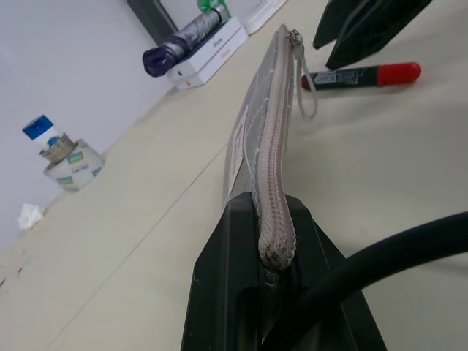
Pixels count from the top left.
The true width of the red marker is 18 millimeters.
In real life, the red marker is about 101 millimeters long.
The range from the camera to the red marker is 264 millimeters.
